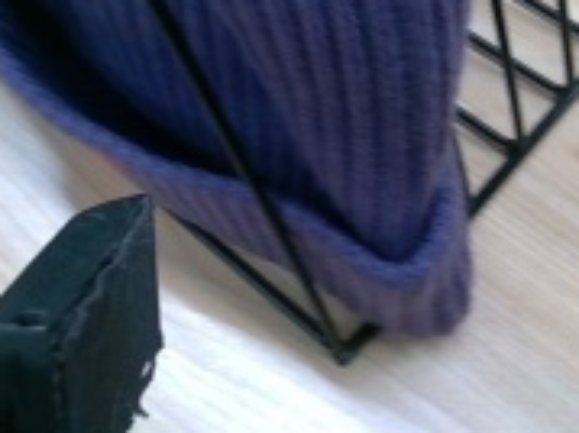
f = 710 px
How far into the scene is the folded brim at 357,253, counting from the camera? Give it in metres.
0.159 metres
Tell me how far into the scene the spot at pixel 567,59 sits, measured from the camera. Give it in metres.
0.247 metres
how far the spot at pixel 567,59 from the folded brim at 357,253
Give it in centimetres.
13.7 centimetres
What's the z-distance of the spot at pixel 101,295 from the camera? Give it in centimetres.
8.0 centimetres
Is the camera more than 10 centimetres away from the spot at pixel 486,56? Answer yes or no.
yes
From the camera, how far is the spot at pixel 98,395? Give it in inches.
3.1 inches
